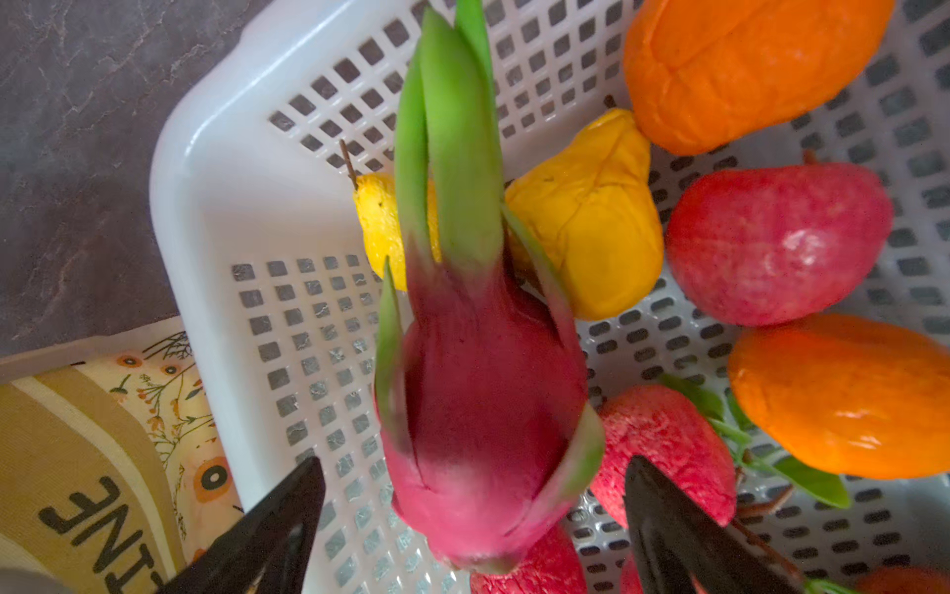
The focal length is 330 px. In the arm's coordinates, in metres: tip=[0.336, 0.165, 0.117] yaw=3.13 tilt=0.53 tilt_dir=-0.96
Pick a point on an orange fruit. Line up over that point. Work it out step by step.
Orange fruit: at (839, 382)
Going straight down, the gripper lands at: (471, 468)
Gap right in the picture ≈ 0.107 m
Gap up in the picture ≈ 0.023 m
Picture right, in the arm's axes = (cos(yaw), sin(yaw)) = (cos(3.13), sin(3.13)) = (-1.000, 0.012)
Picture up, in the arm's axes = (-sin(yaw), cos(yaw)) = (-0.012, -1.000)
Move = gap right × picture right + gap up × picture up = 0.107 × (-1.000, 0.012) + 0.023 × (-0.012, -1.000) = (-0.107, -0.022) m
Target = tip + move = (0.336, 0.165) + (-0.107, -0.022) = (0.229, 0.143) m
Distance to move = √((-0.107)² + (-0.022)²) = 0.109 m
Lined up before moving (within 0.02 m)? 0.109 ≥ 0.02, so no
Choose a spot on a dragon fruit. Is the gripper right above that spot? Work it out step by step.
Dragon fruit: at (493, 431)
Going straight down, the gripper lands at: (471, 468)
Gap right in the picture ≈ 0.006 m
Gap up in the picture ≈ 0.011 m
Picture right, in the arm's axes = (cos(yaw), sin(yaw)) = (cos(3.13), sin(3.13)) = (-1.000, 0.012)
Picture up, in the arm's axes = (-sin(yaw), cos(yaw)) = (-0.012, -1.000)
Move = gap right × picture right + gap up × picture up = 0.006 × (-1.000, 0.012) + 0.011 × (-0.012, -1.000) = (-0.006, -0.011) m
Target = tip + move = (0.336, 0.165) + (-0.006, -0.011) = (0.330, 0.154) m
Distance to move = √((-0.006)² + (-0.011)²) = 0.013 m
Lined up (within 0.02 m)? 0.013 < 0.02, so yes
